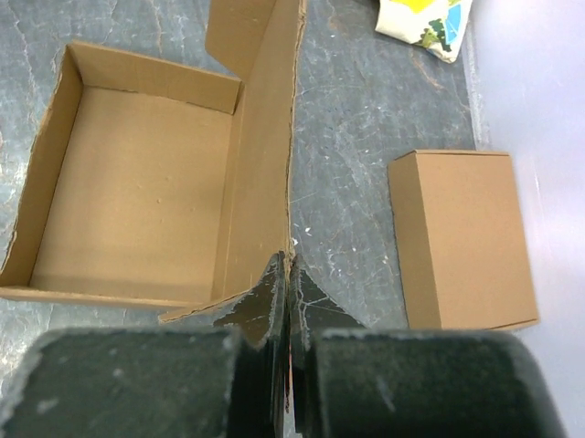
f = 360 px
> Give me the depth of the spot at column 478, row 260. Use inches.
19.7
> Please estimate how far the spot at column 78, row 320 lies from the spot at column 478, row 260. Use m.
0.508
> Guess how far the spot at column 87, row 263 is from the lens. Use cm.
37.6
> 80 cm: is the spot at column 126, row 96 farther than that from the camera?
no
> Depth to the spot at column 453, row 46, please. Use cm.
58.7
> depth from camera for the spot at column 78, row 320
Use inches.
14.9
